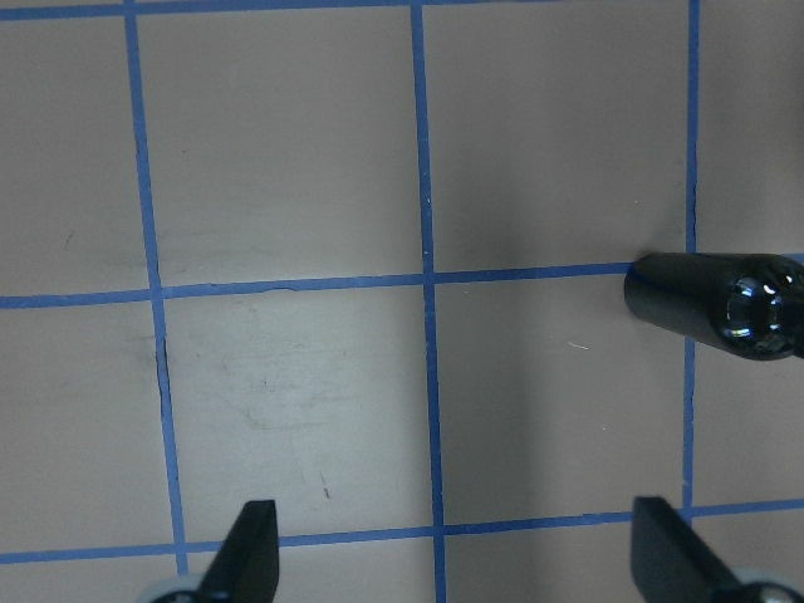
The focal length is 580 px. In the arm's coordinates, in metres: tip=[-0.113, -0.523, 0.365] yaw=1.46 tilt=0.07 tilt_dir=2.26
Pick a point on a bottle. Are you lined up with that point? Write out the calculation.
Bottle: pixel (738, 304)
Spot straight below the gripper: (402, 342)
Error right in the image ≈ 0.212 m
Error up in the image ≈ 0.040 m
Image right, in the arm's axes = (cos(yaw), sin(yaw)) = (cos(1.46), sin(1.46)) = (0.111, 0.994)
Image up, in the arm's axes = (-sin(yaw), cos(yaw)) = (-0.994, 0.111)
Move = error right × image right + error up × image up = 0.212 × (0.111, 0.994) + 0.040 × (-0.994, 0.111) = (-0.016, 0.215) m
Target = tip + move = (-0.113, -0.523) + (-0.016, 0.215) = (-0.129, -0.308) m
Length of the move = √((-0.016)² + 0.215²) = 0.216 m
Lined up (within 0.02 m)? 0.216 ≥ 0.02, so no
